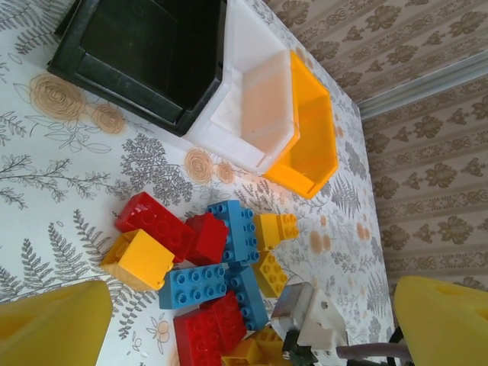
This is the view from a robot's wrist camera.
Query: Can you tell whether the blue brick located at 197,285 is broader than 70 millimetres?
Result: no
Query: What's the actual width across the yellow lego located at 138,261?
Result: 48 millimetres
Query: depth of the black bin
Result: 310 millimetres
